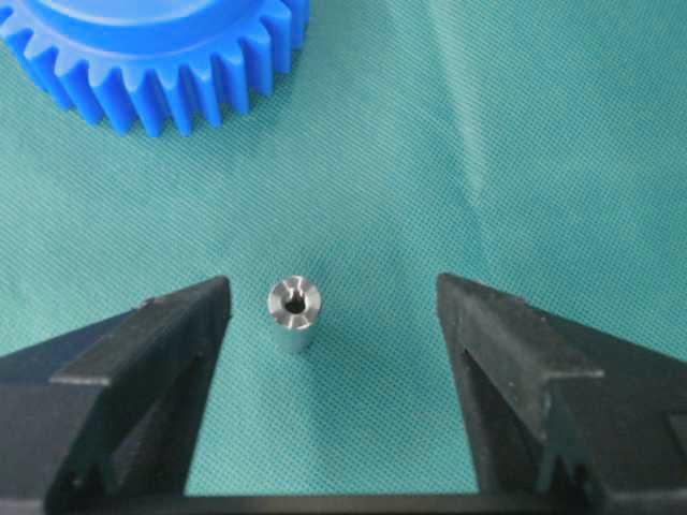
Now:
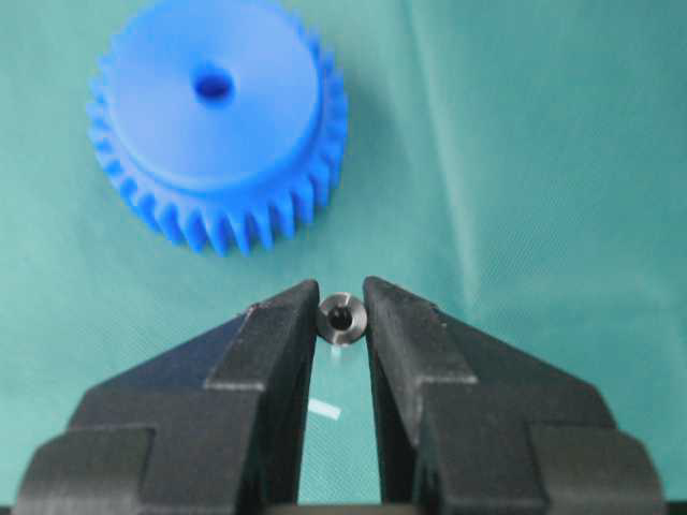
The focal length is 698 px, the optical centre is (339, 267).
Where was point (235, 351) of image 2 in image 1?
on the gripper
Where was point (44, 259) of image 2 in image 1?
out of view
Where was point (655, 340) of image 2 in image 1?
out of view
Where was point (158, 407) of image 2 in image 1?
on the gripper
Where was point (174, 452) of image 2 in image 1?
on the gripper
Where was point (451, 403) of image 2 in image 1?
on the gripper
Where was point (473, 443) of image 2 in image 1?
on the gripper
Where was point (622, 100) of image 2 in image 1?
out of view
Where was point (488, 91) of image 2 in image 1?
out of view
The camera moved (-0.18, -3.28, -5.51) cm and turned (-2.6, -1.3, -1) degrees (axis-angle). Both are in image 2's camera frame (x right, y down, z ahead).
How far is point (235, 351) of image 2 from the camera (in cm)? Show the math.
Same point in image 1: it moves with the camera, so can't triangulate
Depth by eye: about 10.1 cm
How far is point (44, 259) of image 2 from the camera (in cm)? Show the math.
Same point in image 1: out of view, so can't triangulate
Depth by eye: about 26.0 cm
